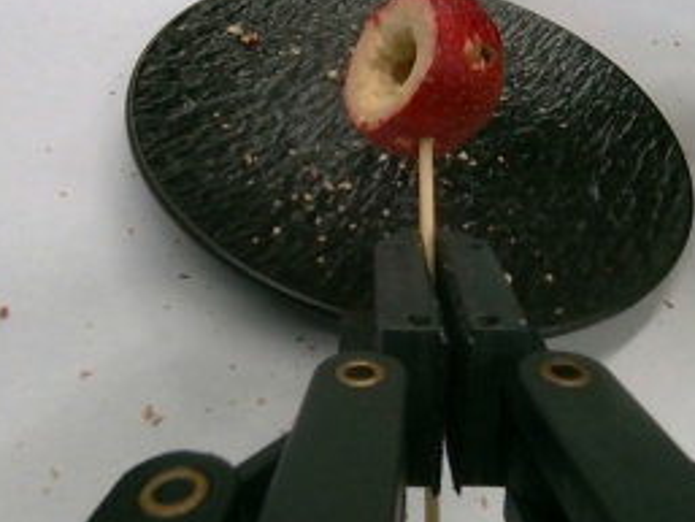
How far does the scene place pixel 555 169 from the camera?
0.225 m

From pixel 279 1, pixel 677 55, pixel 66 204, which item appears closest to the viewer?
pixel 66 204

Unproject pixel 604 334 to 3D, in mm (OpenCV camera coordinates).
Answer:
(85, 24, 190)

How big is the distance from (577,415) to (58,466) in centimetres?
12.9

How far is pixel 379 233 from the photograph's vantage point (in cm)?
19.1

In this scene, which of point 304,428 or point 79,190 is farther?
point 79,190

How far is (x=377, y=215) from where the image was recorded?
19.7 centimetres

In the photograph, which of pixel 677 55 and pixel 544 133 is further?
pixel 677 55

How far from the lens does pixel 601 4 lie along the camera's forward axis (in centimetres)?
35.1

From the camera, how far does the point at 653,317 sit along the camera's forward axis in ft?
0.649

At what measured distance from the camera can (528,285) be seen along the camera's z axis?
0.177m

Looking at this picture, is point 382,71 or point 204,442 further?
point 204,442

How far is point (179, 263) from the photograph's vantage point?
18.6 cm

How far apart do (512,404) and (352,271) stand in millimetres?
102

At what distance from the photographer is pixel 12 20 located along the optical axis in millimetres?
257

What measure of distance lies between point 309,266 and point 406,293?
0.084m

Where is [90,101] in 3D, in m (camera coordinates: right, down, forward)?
(-0.100, -0.062, 0.230)

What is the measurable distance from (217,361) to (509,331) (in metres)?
0.109

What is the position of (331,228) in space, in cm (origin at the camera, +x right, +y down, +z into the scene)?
(-0.5, -1.0, 18.6)

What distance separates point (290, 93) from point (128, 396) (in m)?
0.131

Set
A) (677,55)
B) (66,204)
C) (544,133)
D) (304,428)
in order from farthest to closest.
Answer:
(677,55), (544,133), (66,204), (304,428)

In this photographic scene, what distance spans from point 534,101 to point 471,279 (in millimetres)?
190

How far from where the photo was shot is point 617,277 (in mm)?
180
